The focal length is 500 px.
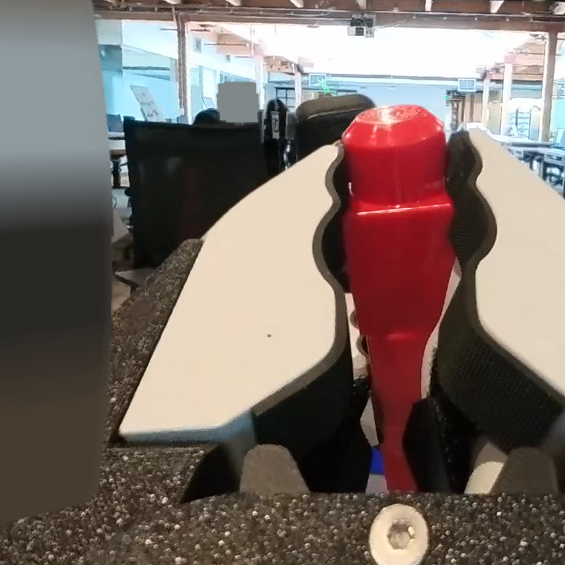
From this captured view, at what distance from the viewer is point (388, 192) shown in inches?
4.71

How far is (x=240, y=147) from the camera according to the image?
1602 mm

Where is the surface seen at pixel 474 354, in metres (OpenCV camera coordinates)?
(0.028, 0.010, 0.070)

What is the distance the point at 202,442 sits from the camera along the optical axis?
2.72 inches

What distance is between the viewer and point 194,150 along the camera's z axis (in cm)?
157.8

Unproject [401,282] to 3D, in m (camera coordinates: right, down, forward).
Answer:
(0.031, 0.000, 0.129)

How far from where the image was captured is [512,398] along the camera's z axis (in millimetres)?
65

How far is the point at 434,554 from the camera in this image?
0.166 feet

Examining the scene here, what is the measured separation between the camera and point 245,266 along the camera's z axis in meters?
0.091

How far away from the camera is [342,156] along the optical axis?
11.7 centimetres

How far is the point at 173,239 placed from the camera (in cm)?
159.3

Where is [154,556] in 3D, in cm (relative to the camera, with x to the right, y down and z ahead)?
(-1.1, 2.5, 5.6)
